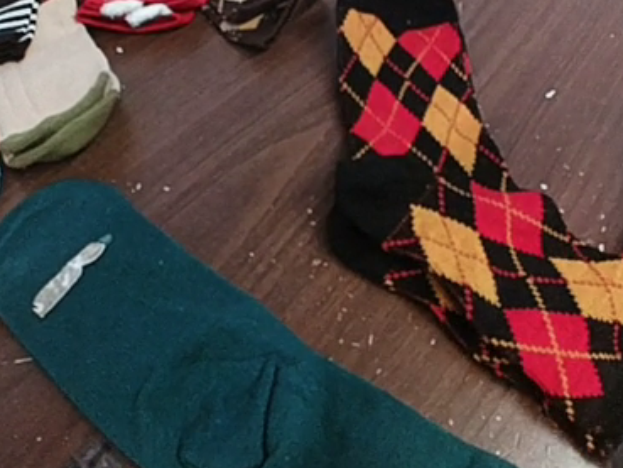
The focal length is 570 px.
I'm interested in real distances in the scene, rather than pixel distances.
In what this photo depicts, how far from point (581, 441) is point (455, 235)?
4.25 inches

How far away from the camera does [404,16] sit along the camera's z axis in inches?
12.61

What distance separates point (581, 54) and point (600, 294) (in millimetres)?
197

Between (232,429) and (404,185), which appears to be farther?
(404,185)

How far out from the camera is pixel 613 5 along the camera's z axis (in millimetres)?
382

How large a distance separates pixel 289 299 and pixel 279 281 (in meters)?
0.01

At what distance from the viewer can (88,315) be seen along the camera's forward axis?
23.0cm

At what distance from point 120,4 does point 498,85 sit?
24.0 centimetres

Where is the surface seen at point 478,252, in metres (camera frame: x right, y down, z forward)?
(0.074, 0.009, 0.244)

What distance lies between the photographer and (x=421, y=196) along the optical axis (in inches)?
10.24

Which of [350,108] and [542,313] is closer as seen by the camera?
[542,313]

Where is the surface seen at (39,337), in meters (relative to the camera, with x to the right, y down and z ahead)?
(-0.117, 0.045, 0.224)

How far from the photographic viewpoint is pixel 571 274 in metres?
0.24

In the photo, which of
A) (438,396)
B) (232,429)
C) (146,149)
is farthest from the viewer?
(146,149)

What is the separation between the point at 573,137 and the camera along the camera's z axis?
30.2cm

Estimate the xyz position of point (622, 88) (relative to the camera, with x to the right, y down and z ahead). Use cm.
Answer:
(20.5, -9.4, 32.8)

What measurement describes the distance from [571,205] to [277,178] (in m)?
0.15

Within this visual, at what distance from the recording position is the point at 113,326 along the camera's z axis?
0.746 feet

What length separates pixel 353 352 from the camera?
0.23 m

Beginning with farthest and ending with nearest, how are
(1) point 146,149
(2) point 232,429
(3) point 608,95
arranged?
(3) point 608,95 → (1) point 146,149 → (2) point 232,429

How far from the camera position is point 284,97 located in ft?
1.02

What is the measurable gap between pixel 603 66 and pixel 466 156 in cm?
15.4

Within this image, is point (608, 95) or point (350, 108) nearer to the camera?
point (350, 108)
